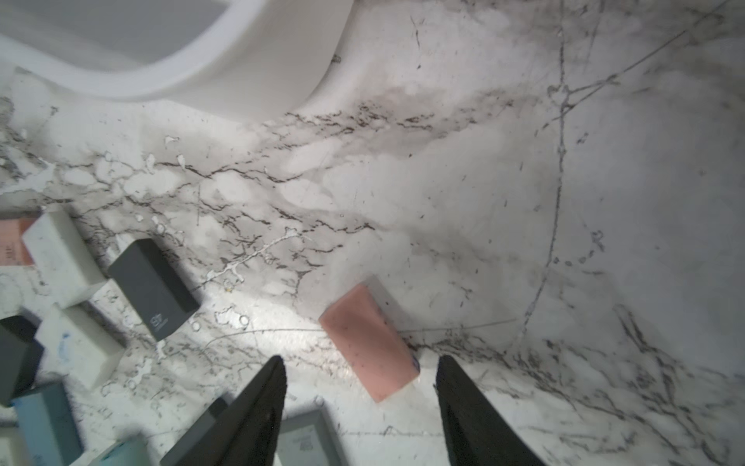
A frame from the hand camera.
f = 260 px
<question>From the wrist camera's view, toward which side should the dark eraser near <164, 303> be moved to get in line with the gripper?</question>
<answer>Right.</answer>
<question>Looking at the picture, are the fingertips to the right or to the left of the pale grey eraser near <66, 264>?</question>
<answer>Right.</answer>
